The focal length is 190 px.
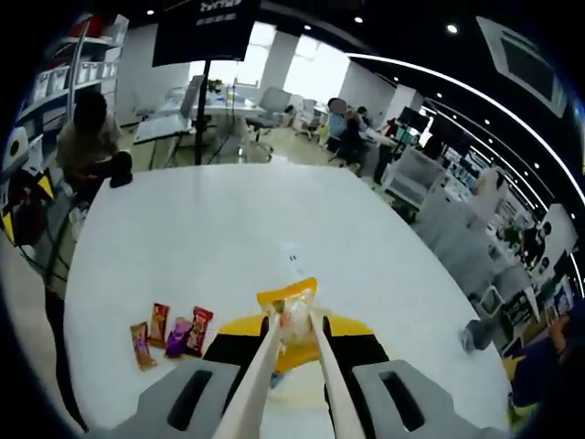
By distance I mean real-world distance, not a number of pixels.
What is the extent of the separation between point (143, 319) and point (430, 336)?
0.666 metres

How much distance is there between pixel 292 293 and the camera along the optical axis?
145 millimetres

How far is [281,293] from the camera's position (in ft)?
0.487

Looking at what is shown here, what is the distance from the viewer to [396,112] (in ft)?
15.836

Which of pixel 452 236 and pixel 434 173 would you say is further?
pixel 434 173

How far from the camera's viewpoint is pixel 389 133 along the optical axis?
11.744 feet

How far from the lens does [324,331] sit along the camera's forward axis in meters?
0.085

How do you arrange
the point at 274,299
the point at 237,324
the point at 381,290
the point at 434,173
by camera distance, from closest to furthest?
the point at 237,324, the point at 274,299, the point at 381,290, the point at 434,173

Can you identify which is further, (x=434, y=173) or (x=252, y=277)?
(x=434, y=173)

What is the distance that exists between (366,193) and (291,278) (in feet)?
2.070

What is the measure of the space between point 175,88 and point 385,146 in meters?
3.681

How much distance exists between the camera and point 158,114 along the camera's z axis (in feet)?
4.256

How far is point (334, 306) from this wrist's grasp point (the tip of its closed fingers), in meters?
0.294

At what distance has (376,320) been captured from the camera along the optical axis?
383 mm

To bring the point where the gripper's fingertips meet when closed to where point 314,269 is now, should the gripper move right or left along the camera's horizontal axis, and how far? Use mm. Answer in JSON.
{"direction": "right", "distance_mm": 34}

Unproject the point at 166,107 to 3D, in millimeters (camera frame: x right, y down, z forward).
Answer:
(-1367, -1260, 1422)

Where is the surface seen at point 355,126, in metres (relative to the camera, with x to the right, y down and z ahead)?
(0.703, -1.182, 2.008)

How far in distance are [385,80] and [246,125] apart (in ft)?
17.929

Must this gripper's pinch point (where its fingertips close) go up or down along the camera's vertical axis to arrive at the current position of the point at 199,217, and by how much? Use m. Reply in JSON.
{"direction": "up", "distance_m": 0.079}

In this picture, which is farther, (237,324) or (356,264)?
(356,264)

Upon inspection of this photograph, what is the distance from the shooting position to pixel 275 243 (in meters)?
0.479

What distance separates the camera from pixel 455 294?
0.517 metres

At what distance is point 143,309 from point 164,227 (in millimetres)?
222

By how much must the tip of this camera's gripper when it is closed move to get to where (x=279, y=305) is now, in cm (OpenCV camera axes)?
(-2.4, 0.4, 0.8)

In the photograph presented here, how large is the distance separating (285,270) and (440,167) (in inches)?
66.97

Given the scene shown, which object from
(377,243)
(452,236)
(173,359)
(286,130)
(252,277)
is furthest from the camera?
(286,130)

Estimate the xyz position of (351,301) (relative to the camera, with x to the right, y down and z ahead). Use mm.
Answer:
(128, 173, 410)
